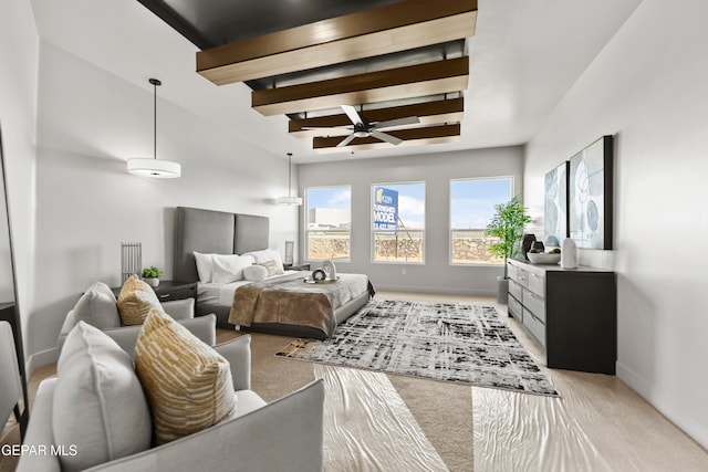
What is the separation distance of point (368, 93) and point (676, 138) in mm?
2374

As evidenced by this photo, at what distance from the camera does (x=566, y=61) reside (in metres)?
3.16

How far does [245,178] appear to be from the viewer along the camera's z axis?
5.68 metres

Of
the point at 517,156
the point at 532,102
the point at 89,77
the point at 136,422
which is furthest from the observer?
the point at 517,156

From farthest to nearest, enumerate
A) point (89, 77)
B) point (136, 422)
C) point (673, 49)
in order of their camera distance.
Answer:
1. point (89, 77)
2. point (673, 49)
3. point (136, 422)

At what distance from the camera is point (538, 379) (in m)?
2.58

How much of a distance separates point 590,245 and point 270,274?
4022mm

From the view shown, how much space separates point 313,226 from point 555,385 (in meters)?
5.79

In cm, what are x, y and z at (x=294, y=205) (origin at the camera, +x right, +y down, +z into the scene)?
(-123, -64, 673)

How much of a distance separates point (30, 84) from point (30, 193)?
885 mm

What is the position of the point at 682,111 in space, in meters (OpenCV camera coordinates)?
(2.02, -0.77, 1.99)

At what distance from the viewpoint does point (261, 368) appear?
278 cm

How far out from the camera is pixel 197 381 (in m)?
0.86

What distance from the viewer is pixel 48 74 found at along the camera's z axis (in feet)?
9.52

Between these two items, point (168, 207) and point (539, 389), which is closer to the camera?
point (539, 389)

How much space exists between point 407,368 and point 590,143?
2812 mm

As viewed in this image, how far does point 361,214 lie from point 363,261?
1.02m

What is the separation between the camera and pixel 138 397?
84 cm

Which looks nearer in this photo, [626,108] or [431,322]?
[626,108]

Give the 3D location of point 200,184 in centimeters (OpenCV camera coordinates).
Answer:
(-222, -75, 470)

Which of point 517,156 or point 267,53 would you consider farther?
point 517,156

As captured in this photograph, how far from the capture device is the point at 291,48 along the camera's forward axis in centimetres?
254

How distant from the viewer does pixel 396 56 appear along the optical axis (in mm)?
3213
